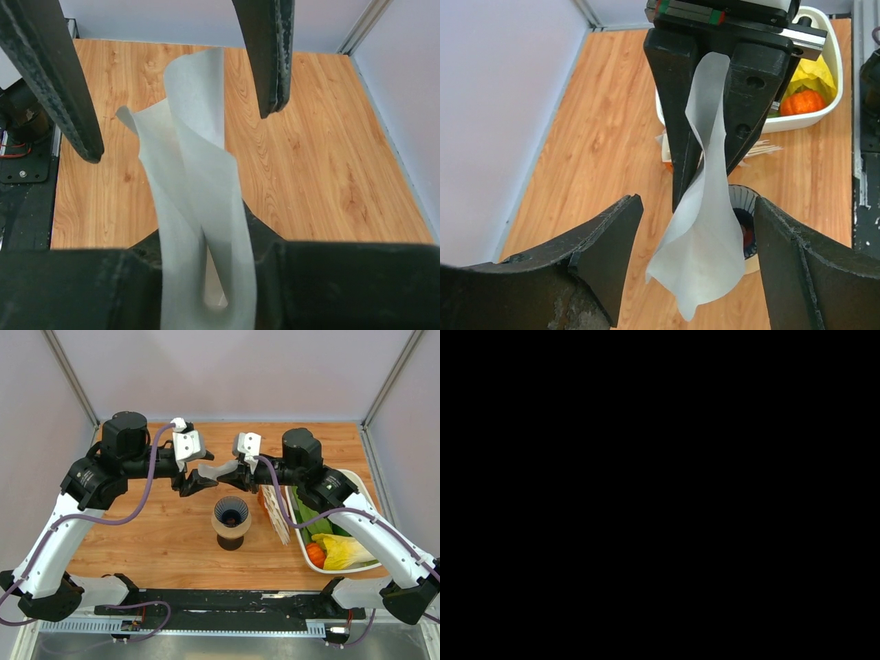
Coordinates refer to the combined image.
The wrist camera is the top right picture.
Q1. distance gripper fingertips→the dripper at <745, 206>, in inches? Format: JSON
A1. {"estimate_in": 10.6}

